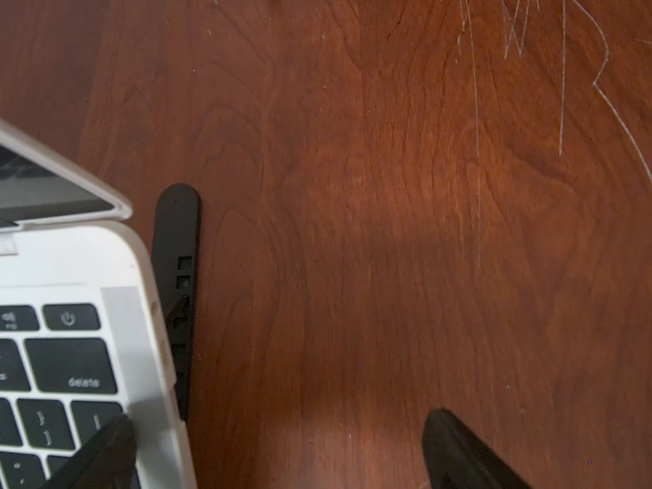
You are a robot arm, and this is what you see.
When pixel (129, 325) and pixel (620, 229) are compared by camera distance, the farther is pixel (620, 229).
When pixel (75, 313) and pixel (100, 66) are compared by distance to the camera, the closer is pixel (75, 313).
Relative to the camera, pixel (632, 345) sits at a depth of 17.1 cm.
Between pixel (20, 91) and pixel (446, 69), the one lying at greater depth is pixel (20, 91).
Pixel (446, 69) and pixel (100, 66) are 26.6 cm apart.
